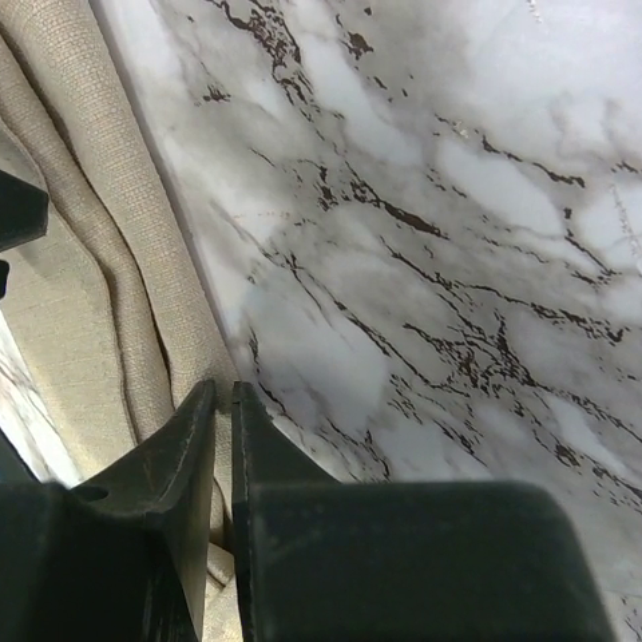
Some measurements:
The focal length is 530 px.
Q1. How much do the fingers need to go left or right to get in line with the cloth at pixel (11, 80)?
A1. Measured sideways from the fingers, the position of the cloth at pixel (11, 80) is 2 inches to the left.

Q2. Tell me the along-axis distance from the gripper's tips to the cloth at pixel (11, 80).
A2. For the fingertips to be even with the cloth at pixel (11, 80), the arm must advance 2 inches.

